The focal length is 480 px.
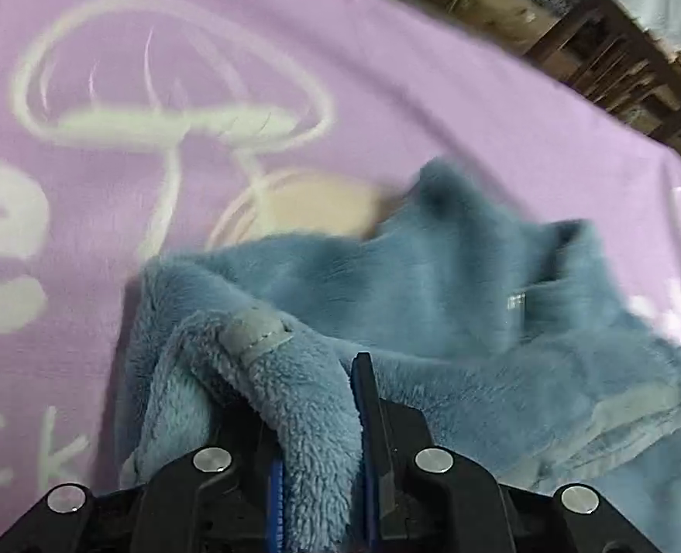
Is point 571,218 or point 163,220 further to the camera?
point 571,218

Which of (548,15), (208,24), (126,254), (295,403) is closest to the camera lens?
(295,403)

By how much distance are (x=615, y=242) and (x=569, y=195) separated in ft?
0.186

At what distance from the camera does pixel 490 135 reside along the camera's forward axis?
308 millimetres

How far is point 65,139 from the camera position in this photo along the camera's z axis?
0.152 m

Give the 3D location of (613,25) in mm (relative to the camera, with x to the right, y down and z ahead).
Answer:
(563, -496, 752)

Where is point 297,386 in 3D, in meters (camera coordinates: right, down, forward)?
(-0.008, 0.021, 0.089)

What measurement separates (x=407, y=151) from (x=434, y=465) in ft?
0.657

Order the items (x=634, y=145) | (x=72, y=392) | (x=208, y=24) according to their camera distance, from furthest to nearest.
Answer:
(x=634, y=145), (x=208, y=24), (x=72, y=392)

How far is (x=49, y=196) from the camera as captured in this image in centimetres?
14.0

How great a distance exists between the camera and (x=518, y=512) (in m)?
0.073

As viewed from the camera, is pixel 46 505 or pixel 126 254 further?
pixel 126 254

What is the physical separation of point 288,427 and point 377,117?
0.679 ft

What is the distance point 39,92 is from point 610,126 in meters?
0.535

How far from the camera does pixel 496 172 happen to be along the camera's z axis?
28.7 centimetres

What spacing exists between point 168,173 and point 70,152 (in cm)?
3.9

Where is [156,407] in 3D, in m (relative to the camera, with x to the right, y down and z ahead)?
(-0.041, 0.030, 0.099)

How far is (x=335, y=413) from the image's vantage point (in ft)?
0.284

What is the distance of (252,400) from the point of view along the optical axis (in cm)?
9.0

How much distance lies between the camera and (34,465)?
0.102m

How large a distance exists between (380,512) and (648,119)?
1434 millimetres

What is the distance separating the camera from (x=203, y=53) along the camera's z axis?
212mm

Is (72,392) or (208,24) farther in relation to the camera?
(208,24)
